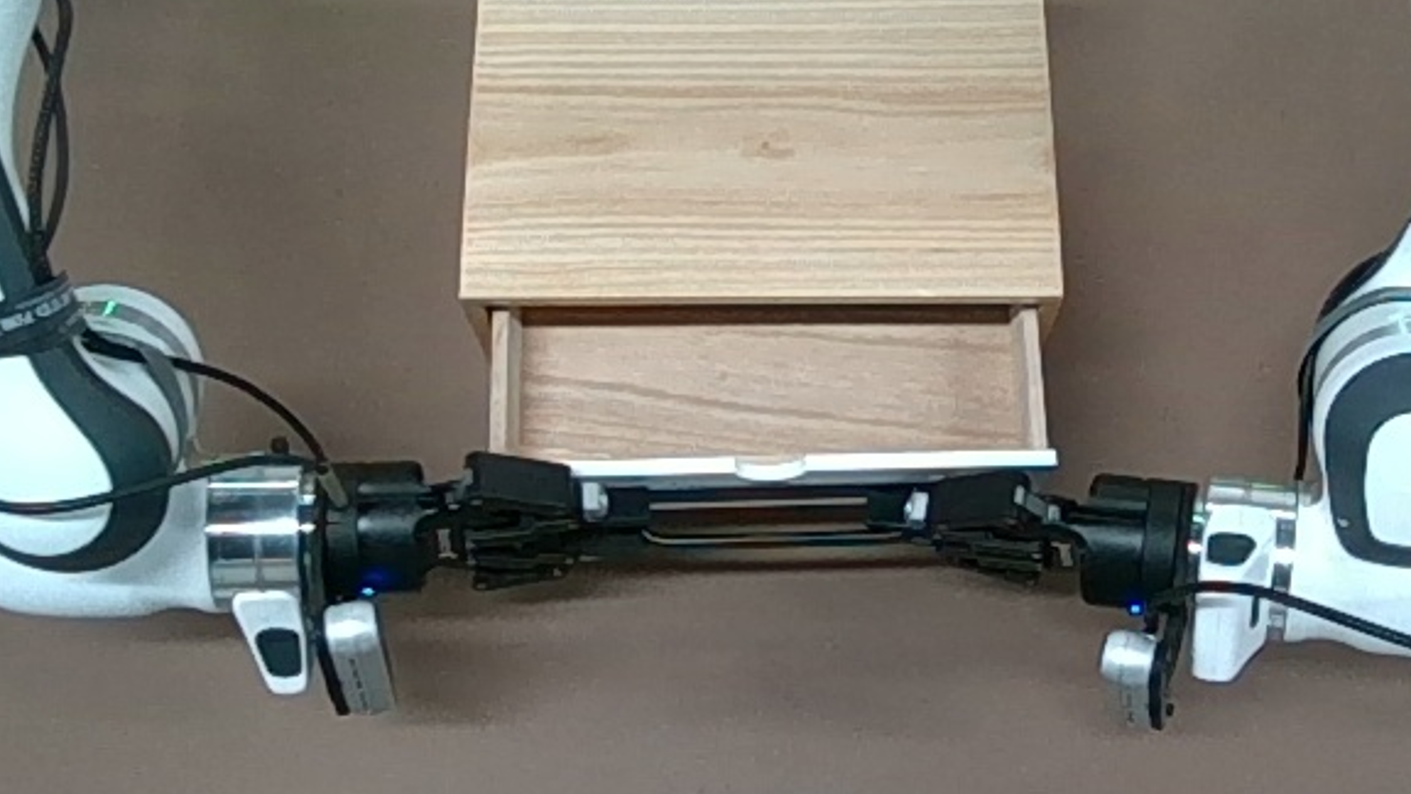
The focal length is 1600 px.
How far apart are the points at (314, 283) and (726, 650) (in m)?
0.400
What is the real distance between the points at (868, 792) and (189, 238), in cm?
62.5
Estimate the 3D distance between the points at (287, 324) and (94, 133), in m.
0.222
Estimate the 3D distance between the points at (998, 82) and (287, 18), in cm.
58.3
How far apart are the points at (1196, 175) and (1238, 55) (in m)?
0.111
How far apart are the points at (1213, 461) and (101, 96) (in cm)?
86.1
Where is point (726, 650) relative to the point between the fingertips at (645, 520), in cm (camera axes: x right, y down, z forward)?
4.4, 9.5, 14.4
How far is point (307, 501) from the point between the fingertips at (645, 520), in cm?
18.9
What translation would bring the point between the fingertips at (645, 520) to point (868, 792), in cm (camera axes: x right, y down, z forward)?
13.7, 18.3, 11.1
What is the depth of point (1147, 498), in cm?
86.7
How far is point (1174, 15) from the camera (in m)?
1.224
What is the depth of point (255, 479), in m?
0.855
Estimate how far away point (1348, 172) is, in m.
1.175
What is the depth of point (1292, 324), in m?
1.139
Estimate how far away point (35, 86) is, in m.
1.205
